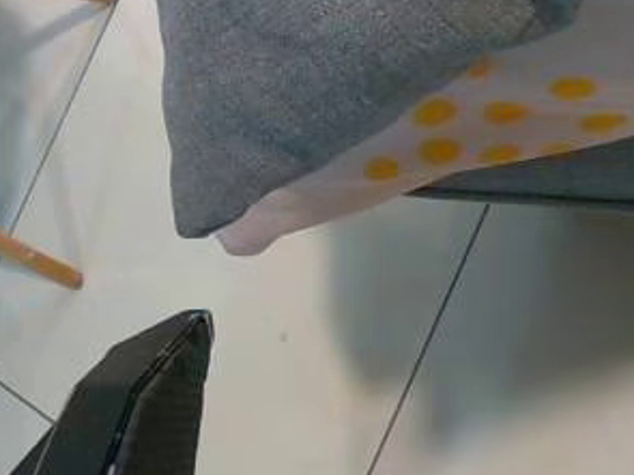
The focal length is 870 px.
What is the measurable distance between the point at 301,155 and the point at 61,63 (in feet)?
3.385

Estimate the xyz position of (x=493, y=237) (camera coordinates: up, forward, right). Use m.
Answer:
(0.001, 0.795, 0.163)

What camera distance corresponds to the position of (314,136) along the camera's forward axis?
0.214 meters

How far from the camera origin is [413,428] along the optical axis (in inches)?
31.20

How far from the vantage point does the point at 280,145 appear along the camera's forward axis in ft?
0.713

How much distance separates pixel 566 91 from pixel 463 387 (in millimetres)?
530

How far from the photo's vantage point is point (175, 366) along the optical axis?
0.098 meters

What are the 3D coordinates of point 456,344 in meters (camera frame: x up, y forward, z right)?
(-0.098, 0.789, 0.127)

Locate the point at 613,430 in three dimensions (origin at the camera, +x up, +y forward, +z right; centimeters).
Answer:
(-15.9, 69.5, 24.3)

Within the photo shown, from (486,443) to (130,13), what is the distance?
28.10 inches

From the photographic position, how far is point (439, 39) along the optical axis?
0.185 metres

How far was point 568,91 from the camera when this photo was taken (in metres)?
0.282

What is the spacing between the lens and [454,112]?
0.285 m

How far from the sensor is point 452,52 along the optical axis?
7.43 inches

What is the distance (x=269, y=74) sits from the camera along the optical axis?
0.199 metres

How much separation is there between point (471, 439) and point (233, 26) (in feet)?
2.057

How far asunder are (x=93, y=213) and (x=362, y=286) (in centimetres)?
39.2

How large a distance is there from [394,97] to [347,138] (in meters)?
0.021
